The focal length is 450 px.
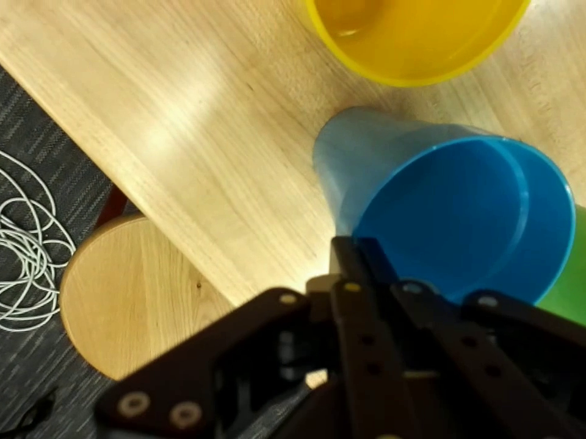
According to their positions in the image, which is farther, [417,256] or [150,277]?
[150,277]

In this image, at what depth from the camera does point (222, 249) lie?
1.086 feet

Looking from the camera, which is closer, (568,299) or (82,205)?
(568,299)

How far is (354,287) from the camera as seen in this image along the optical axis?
12.7cm

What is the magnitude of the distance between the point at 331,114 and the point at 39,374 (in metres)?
1.61

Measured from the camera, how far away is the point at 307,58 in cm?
28.4

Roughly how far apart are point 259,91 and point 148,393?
0.774 ft

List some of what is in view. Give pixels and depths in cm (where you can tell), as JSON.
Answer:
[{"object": "counter", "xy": [229, 152], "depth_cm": 30.3}, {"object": "white cable", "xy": [30, 250]}, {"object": "blue cup", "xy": [453, 202]}, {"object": "round stool", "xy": [130, 292], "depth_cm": 68.3}, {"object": "yellow cup", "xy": [417, 36], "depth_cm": 21.1}]

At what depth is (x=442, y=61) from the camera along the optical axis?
0.18m

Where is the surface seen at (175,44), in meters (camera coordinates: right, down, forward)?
(-0.072, -0.108, 0.273)

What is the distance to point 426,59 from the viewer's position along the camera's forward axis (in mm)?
187

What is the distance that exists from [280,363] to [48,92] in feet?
0.80

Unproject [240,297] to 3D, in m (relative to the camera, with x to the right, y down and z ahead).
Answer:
(-0.041, 0.061, 0.349)

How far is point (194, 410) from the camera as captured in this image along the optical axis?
8.4 cm

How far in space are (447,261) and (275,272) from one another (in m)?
0.16

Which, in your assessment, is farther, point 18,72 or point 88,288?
point 88,288

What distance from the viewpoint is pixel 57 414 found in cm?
157.3

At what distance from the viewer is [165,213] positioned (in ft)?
1.03
